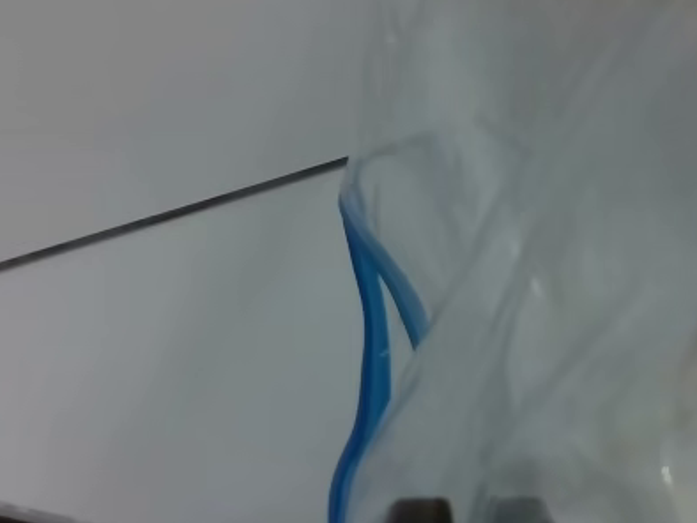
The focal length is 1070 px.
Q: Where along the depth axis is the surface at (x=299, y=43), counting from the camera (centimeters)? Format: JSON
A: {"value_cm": 51.1}
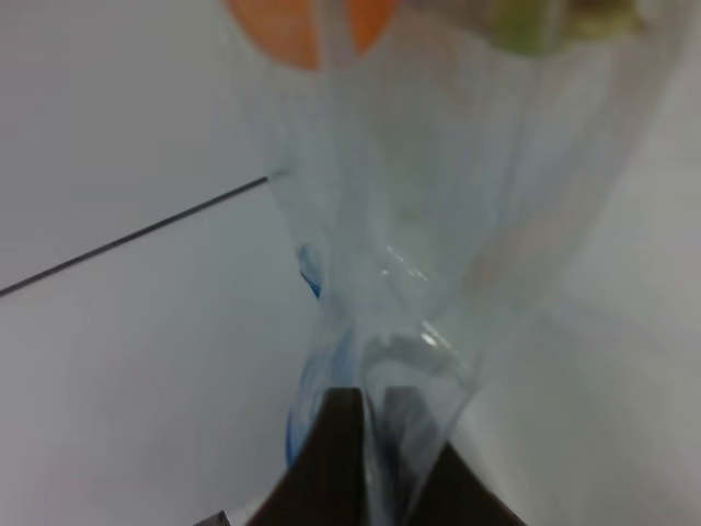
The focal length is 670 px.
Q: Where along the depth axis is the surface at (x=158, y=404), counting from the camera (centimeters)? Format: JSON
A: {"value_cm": 57.6}
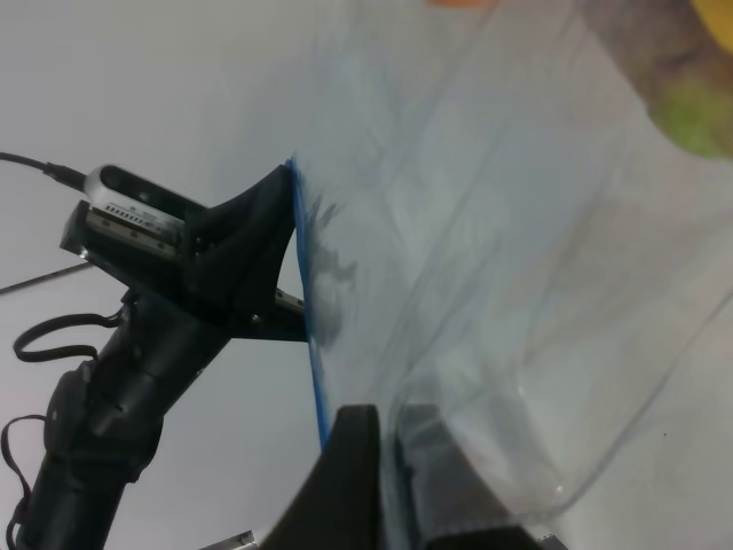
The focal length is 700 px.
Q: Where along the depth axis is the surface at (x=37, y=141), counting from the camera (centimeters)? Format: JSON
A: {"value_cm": 49.5}
